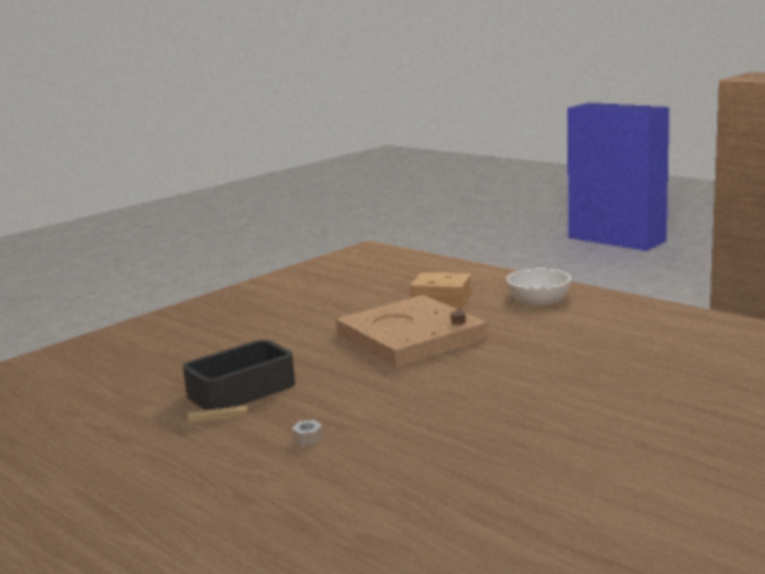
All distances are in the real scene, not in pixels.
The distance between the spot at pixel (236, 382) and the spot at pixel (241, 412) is 3.6 cm.
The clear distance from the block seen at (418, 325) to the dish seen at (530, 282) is 10.4 cm.
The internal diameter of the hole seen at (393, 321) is 5.0 cm.
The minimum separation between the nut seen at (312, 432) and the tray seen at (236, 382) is 10.3 cm.
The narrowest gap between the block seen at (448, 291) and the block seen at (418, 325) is 1.0 cm.
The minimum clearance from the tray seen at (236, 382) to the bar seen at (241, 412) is 0.8 cm.
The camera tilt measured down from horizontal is 18 deg.
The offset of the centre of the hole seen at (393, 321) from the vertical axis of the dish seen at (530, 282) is 23.2 cm.
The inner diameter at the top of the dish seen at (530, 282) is 8.2 cm.
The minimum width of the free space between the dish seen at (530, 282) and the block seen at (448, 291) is 5.1 cm.
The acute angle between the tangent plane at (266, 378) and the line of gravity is 0 deg.
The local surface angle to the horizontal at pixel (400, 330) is 3 deg.
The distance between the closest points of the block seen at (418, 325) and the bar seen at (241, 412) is 18.5 cm.
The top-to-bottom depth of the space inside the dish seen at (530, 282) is 2.4 cm.
